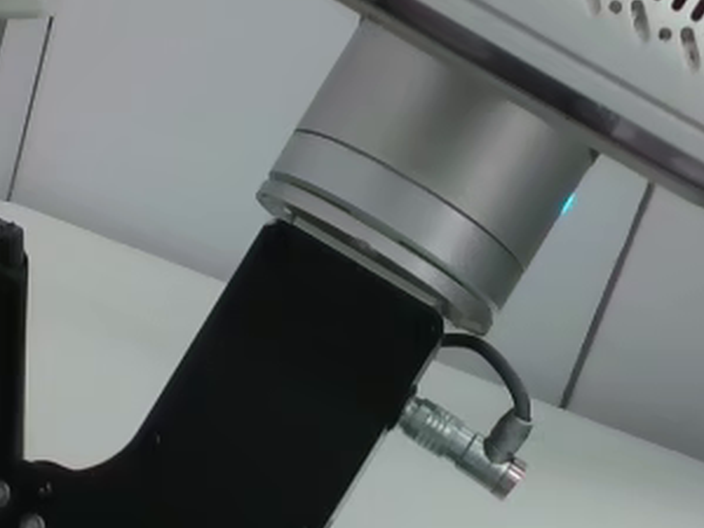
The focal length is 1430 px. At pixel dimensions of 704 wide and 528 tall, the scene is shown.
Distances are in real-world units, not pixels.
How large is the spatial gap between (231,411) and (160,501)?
0.85 inches

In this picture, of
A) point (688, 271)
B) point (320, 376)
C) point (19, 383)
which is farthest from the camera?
point (688, 271)

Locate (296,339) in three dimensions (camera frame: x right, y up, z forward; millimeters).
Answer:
(-10, -13, 255)

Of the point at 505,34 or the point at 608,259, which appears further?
the point at 608,259

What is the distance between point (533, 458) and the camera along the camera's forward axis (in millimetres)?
763

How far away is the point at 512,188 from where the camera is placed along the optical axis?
0.252 m

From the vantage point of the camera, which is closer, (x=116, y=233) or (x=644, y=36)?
(x=644, y=36)

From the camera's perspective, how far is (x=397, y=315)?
9.98 inches

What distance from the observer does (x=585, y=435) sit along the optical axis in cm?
83.6

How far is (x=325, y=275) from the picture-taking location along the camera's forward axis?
0.254m

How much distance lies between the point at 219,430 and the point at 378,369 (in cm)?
3.1

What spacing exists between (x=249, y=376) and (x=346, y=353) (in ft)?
0.059

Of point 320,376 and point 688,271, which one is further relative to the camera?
point 688,271

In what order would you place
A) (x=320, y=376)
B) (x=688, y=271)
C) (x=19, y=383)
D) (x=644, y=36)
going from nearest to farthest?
(x=644, y=36) → (x=320, y=376) → (x=19, y=383) → (x=688, y=271)

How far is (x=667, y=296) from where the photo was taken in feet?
2.832

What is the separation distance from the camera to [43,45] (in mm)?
921

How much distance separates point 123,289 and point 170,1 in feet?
0.631

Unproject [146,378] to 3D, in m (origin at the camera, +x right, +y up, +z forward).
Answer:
(-0.100, -0.056, 0.692)

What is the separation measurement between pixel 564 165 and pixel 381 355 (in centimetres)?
4.6

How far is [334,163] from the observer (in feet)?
0.832

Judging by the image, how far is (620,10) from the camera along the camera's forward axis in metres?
0.223

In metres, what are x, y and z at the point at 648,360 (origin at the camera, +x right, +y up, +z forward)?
(0.178, -0.058, 0.871)
